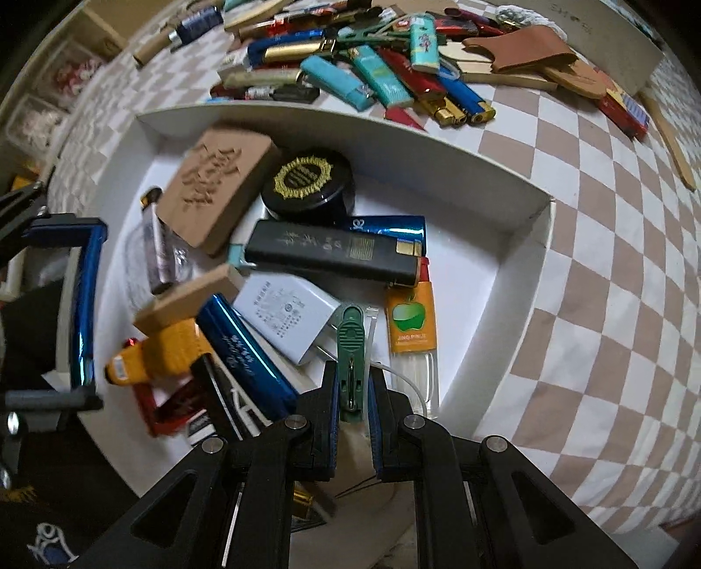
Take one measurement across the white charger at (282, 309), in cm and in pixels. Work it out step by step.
Physical size ~ 3.3 cm
Opposite edges: (265, 338), (301, 277)
Size in pixels = sqrt((301 - 265)**2 + (338 - 277)**2) = 71 px
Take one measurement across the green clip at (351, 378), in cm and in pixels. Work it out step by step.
Physical size ~ 5.2 cm
Opposite edges: (351, 305), (351, 422)
Size in pixels = 422 - 305 = 117 px
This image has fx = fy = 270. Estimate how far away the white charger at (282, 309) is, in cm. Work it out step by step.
Depth = focal length * physical size / size in pixels = 270 * 3.3 / 71 = 12.5 cm
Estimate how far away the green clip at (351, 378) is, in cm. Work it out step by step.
Depth = focal length * physical size / size in pixels = 270 * 5.2 / 117 = 12.0 cm
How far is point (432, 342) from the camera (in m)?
0.123
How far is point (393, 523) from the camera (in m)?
0.115
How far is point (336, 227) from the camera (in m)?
0.118
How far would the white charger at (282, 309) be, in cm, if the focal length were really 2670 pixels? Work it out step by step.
Depth = focal length * physical size / size in pixels = 2670 * 3.3 / 71 = 124.1 cm
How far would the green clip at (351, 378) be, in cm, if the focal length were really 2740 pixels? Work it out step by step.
Depth = focal length * physical size / size in pixels = 2740 * 5.2 / 117 = 121.8 cm
